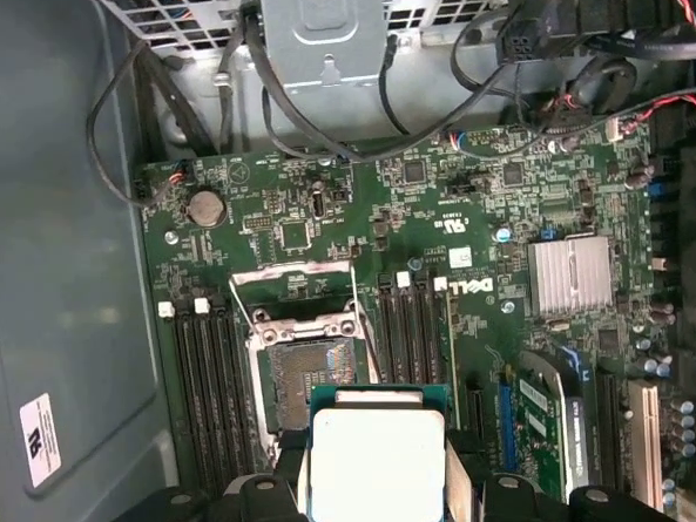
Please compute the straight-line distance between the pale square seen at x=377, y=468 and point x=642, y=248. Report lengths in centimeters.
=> 23.2
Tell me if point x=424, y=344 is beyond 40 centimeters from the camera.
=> no
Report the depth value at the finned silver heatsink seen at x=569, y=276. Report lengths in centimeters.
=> 27.1
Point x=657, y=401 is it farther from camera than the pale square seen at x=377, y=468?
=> yes
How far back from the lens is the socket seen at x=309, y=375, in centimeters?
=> 28.0
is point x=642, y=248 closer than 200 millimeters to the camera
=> no
